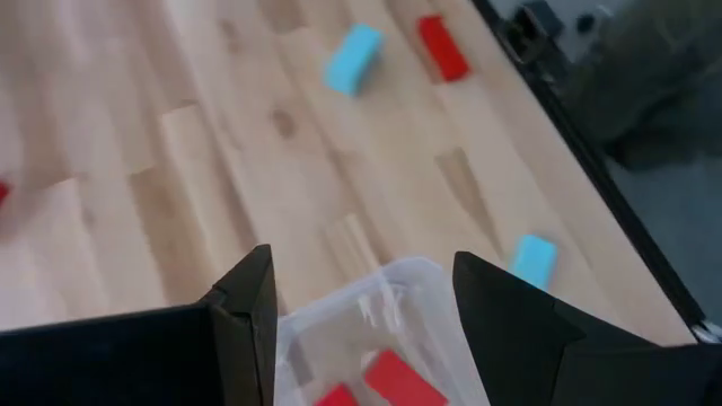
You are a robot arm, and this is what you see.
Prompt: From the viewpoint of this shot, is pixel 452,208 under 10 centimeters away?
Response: nope

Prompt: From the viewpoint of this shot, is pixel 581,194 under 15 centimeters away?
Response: nope

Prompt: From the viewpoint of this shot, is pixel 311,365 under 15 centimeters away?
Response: nope

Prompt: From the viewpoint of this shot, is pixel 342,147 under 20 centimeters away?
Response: nope

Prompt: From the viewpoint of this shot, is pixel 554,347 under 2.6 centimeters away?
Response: nope

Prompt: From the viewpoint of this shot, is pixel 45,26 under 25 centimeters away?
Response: nope

